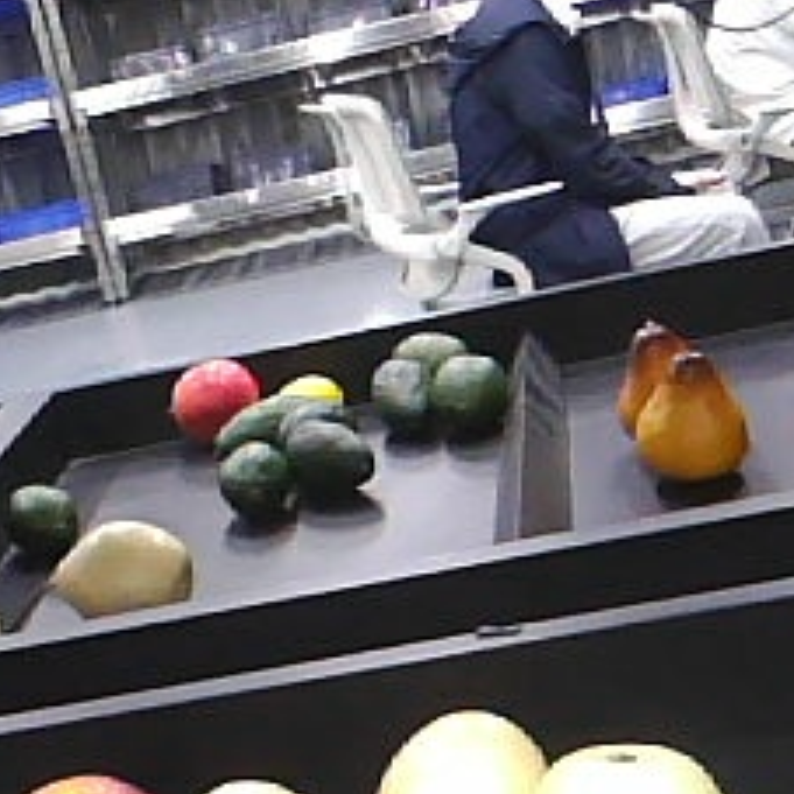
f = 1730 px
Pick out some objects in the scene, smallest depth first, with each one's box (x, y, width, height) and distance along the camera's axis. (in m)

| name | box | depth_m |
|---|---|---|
| brown pear | [633, 350, 116, 133] | 1.148 |
| brown pear | [616, 322, 77, 112] | 1.223 |
| red apple | [171, 357, 88, 87] | 1.534 |

